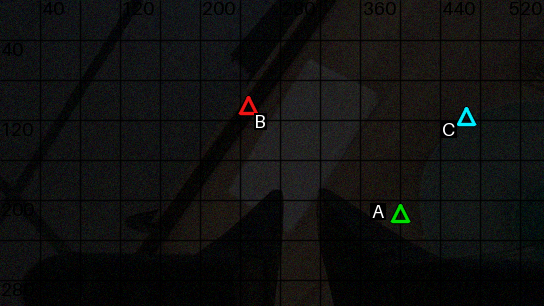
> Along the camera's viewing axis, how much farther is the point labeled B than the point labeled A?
5.9 cm
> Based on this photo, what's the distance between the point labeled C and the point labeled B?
31.3 cm
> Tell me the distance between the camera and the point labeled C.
37.4 cm
